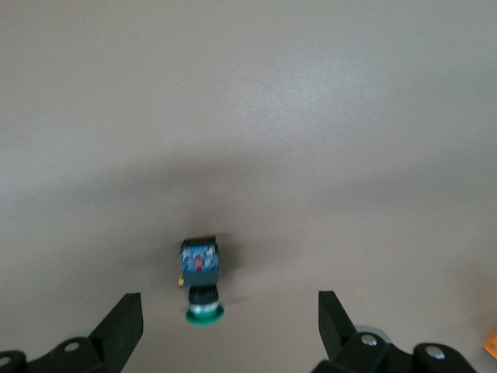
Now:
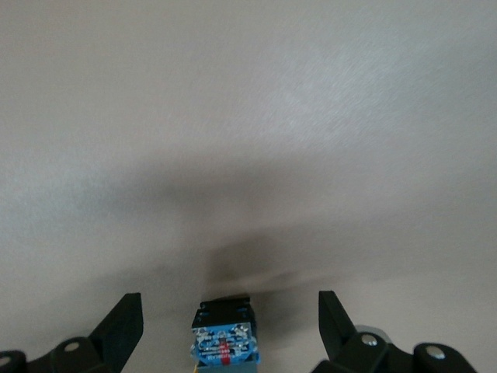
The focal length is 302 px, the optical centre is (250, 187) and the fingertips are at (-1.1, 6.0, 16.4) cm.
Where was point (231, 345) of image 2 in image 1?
[202, 260]
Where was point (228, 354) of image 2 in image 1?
[201, 266]
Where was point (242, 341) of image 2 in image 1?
[209, 258]
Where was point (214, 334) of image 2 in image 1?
[193, 252]
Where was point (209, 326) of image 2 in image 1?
[190, 247]
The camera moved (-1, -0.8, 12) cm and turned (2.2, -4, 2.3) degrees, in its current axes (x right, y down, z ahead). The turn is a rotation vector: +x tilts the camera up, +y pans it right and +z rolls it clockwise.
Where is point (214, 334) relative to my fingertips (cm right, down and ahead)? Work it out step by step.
In image 1: (193, 252)
Lens distortion: small
Corrected for the turn = (193, 252) rotated by (-2.2, 4, -2.3) degrees = (217, 265)
Shift in y = 265 − 334 = -69 px
Pixels from centre = 265 − 187 = 78 px
Depth = (focal length × move down − pixels from centre × move ahead) / shift = (302 × (-0.8) − 78 × 12) / (-69) = (-241.6 − 936) / (-69) = -1177.6 / (-69) = 17.1 cm
Right of the camera = (x − centre x) × depth / focal length = (214 − 250) × 17.1 / 302 = -2.0 cm
Down from the camera = (y − centre y) × depth / focal length = (334 − 187) × 17.1 / 302 = 8.3 cm
Offset = (right, down, depth) − fingertips = (-2.0, 8.3, 17.1) − (-1.1, 6.0, 16.4) = (-0.9, 2.3, 0.7) cm
If I closed now, would that point be between the fingertips? no
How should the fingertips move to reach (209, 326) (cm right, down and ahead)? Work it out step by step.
In image 1: (190, 247)
Lens distortion: small
Corrected for the turn = (190, 247) rotated by (-2.2, 4, -2.3) degrees = (214, 260)
Shift in y = 260 − 326 = -66 px
Pixels from centre = 260 − 187 = 73 px
Depth = (focal length × move down − pixels from centre × move ahead) / shift = (302 × (-0.8) − 73 × 12) / (-66) = (-241.6 − 876) / (-66) = -1117.6 / (-66) = 16.9 cm
Right of the camera = (x − centre x) × depth / focal length = (209 − 250) × 16.9 / 302 = -2.3 cm
Down from the camera = (y − centre y) × depth / focal length = (326 − 187) × 16.9 / 302 = 7.8 cm
Offset = (right, down, depth) − fingertips = (-2.3, 7.8, 16.9) − (-1.1, 6.0, 16.4) = (-1.2, 1.8, 0.5) cm
If I closed now, would that point be between the fingertips? no
